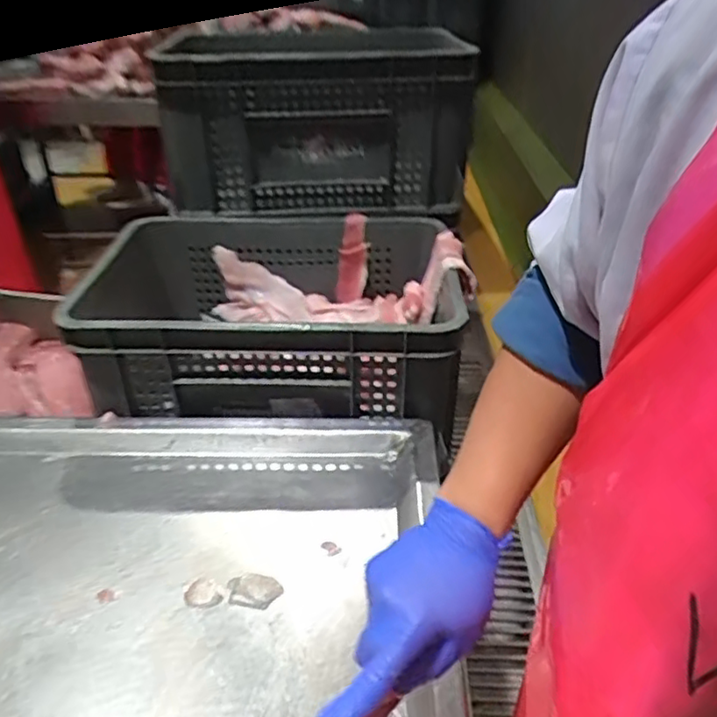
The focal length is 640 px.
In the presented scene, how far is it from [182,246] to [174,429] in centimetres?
35.6

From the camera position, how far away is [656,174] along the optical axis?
0.300 meters

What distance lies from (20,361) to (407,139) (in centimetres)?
104.0

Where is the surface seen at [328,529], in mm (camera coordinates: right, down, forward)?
(-34, 191, 709)

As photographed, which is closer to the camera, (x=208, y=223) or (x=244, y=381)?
(x=244, y=381)

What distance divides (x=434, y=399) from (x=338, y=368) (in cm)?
13.9

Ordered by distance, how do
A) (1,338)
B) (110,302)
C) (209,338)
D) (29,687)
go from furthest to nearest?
(1,338)
(110,302)
(209,338)
(29,687)

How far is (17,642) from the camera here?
1.976 feet

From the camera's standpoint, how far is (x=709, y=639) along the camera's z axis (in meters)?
0.234

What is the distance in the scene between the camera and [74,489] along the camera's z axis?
76.1cm

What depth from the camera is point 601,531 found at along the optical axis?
292 millimetres

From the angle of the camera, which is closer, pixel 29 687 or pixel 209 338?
pixel 29 687

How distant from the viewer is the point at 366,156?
110.5 cm

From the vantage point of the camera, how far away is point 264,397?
2.766ft

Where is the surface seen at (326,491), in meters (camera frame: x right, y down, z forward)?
(-0.038, 0.159, 0.762)

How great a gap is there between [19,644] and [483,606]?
45.1cm

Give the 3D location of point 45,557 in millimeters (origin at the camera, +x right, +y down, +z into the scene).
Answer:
(-335, 212, 681)

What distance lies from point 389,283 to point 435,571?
75.1 centimetres

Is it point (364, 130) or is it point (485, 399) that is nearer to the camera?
point (485, 399)

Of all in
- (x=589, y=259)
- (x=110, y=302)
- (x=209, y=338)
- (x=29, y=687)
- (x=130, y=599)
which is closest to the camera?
(x=589, y=259)

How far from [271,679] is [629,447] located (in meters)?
0.426

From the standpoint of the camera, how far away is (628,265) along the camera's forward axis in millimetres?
320

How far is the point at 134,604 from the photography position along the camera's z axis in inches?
25.15
